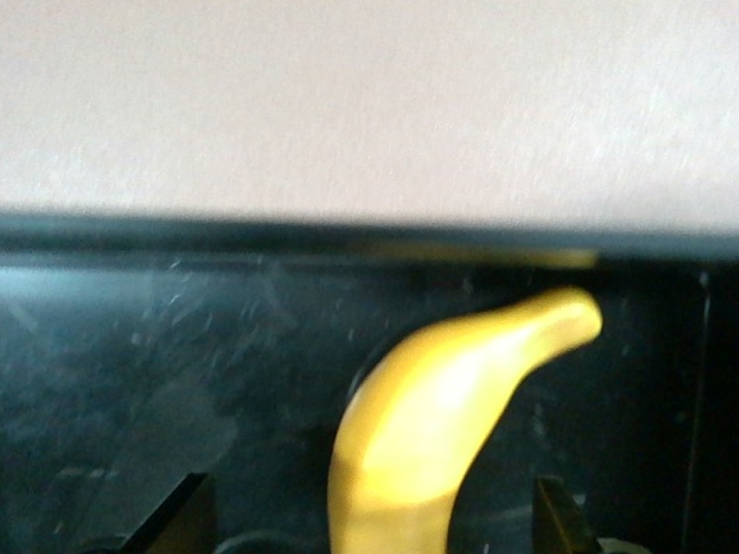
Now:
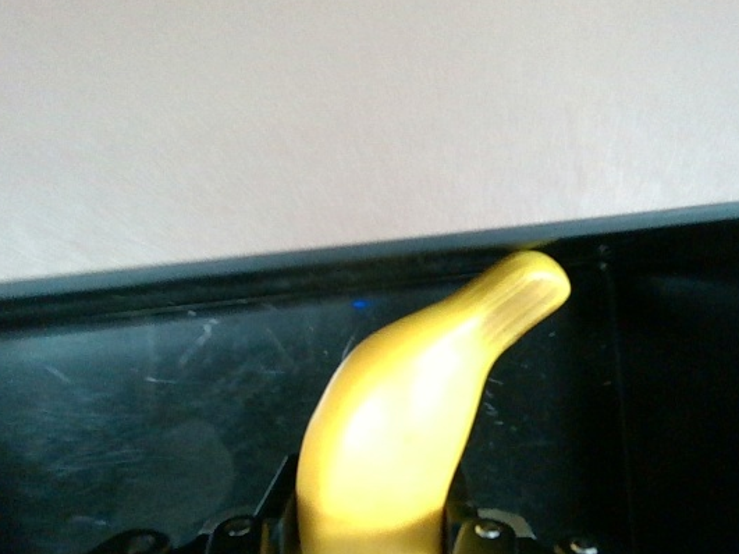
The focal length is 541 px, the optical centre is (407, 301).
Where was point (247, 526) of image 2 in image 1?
on the gripper
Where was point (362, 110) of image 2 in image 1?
out of view
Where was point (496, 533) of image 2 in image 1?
on the gripper
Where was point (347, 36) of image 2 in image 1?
out of view
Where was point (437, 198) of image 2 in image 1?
[433, 42]
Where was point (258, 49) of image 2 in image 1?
out of view
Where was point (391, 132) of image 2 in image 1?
out of view
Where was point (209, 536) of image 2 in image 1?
on the gripper
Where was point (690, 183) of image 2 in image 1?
out of view
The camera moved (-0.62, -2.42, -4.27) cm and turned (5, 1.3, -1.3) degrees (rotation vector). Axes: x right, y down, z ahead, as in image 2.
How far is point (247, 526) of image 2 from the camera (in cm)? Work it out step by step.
Same point in image 1: it moves with the camera, so can't triangulate
Depth by eye ≈ 11.7 cm
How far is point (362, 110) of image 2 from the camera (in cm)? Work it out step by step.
Same point in image 1: out of view, so can't triangulate
Depth by eye ≈ 21.2 cm
